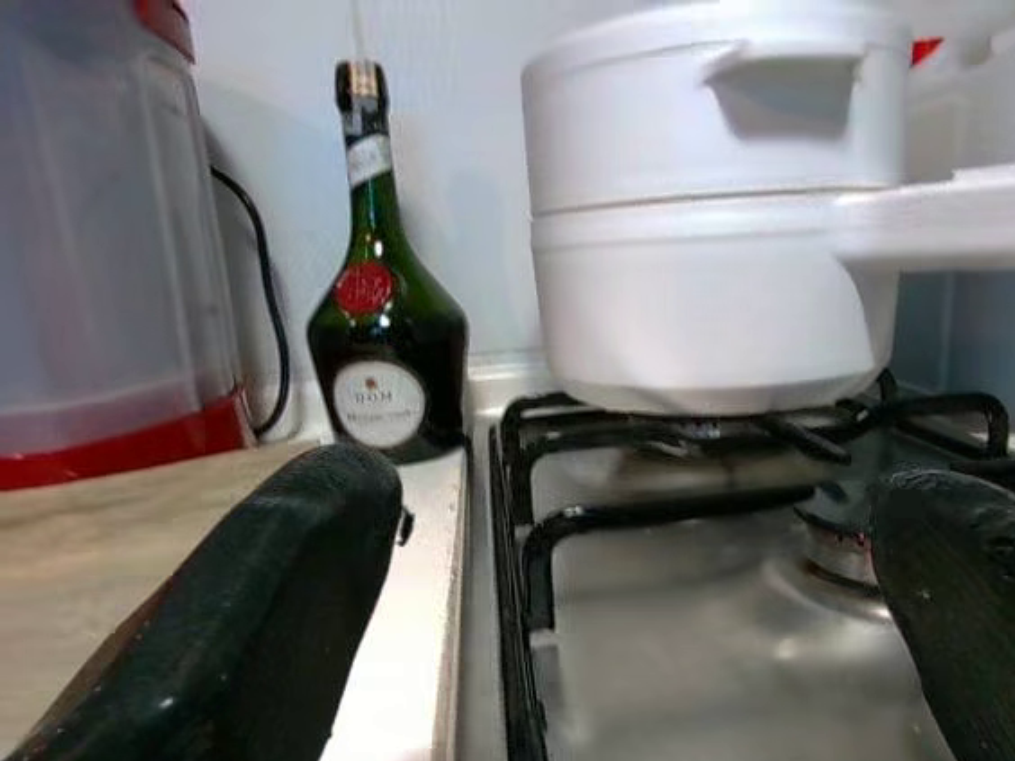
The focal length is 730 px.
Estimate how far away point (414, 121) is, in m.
0.513
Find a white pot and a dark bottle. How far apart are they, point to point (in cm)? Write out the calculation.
White pot: pixel (749, 98), depth: about 29.0 cm
Dark bottle: pixel (386, 331), depth: about 43.1 cm
Offset in the image plane: about 19.5 cm
Depth offset = 43.1 - 29.0 = 14.1 cm
Total distance = sqrt(offset in the image plane^2 + depth offset^2) = sqrt(19.5^2 + 14.1^2) = 24.1 cm
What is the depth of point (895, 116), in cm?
31.1
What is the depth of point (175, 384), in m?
0.384
